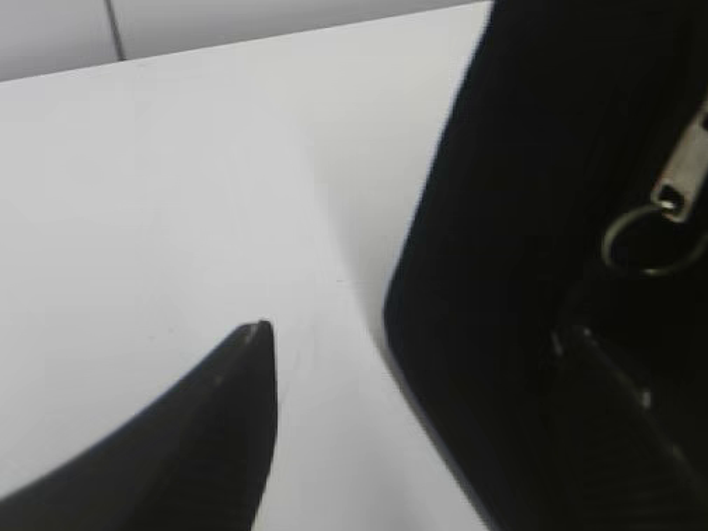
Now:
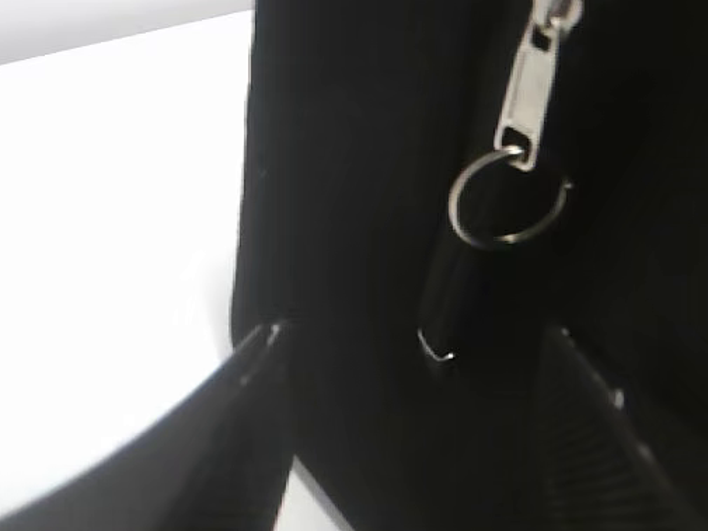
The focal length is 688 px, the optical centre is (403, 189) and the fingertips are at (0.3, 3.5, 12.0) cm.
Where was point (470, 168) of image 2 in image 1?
[627, 216]
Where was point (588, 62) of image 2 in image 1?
out of view
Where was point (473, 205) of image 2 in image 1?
[623, 243]
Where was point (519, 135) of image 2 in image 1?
[675, 193]
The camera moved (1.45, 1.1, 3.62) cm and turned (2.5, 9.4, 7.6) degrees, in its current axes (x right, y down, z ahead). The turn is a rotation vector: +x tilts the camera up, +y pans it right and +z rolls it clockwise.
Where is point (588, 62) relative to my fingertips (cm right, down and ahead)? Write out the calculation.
Same point in image 1: out of view, so can't triangulate
Depth by eye ≈ 10.9 cm
Right of the camera = (x - centre x) * depth / focal length = (588 - 403) * 10.9 / 688 = 2.9 cm
Down from the camera = (y - centre y) * depth / focal length = (62 - 189) * 10.9 / 688 = -2.0 cm
Offset = (right, down, depth) - fingertips = (2.9, -2.0, 10.9) - (0.3, 3.5, 12.0) = (2.6, -5.5, -1.1) cm
Would the fingertips close on that exact spot? no
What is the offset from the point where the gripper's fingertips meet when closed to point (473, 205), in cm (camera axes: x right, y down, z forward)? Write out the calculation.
Same point in image 1: (623, 243)
Lens distortion: small
Corrected for the turn = (623, 243) rotated by (-2.5, -9.4, -7.6) degrees = (511, 249)
Shift in y = 249 - 205 = 44 px
Pixels from centre = 249 - 189 = 60 px
Depth = (focal length * move down - pixels from centre * move ahead) / shift = (688 * 1.1 - 60 * 3.62) / 44 = (756.8 - 217.2) / 44 = 539.6 / 44 = 12.3 cm
Right of the camera = (x - centre x) * depth / focal length = (473 - 403) * 12.3 / 688 = 1.3 cm
Down from the camera = (y - centre y) * depth / focal length = (205 - 189) * 12.3 / 688 = 0.3 cm
Offset = (right, down, depth) - fingertips = (1.3, 0.3, 12.3) - (0.3, 3.5, 12.0) = (1.0, -3.2, 0.3) cm
Would the fingertips close on that exact spot? no
